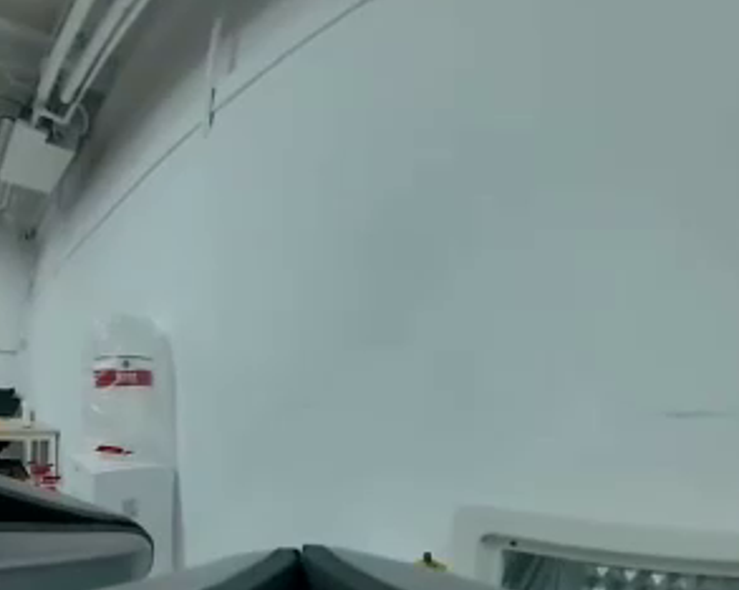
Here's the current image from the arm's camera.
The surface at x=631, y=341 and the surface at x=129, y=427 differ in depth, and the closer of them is the surface at x=631, y=341.
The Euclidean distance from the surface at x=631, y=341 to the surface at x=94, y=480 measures 125 centimeters.
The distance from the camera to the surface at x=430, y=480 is 61 centimeters.
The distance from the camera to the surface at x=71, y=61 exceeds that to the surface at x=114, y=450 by 69 centimeters.
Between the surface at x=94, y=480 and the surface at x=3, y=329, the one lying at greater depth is the surface at x=3, y=329.
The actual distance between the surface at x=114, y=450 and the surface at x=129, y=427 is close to 9 centimeters.
